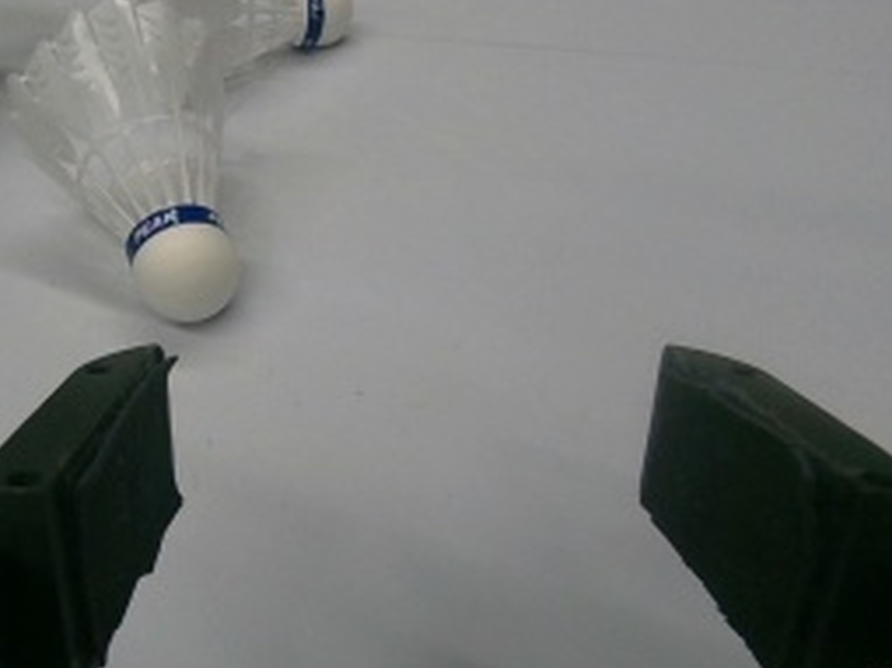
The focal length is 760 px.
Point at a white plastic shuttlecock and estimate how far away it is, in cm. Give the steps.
Location: (117, 92)
Edge pixels: (36, 159), (218, 159)
Size in pixels = 218 - 36 = 182 px
Real size ~ 4.8 cm
Distance = focal length * real size / size in pixels = 760 * 4.8 / 182 = 20.0 cm
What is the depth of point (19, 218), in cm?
23.7
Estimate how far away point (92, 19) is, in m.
0.19
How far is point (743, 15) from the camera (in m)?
0.28
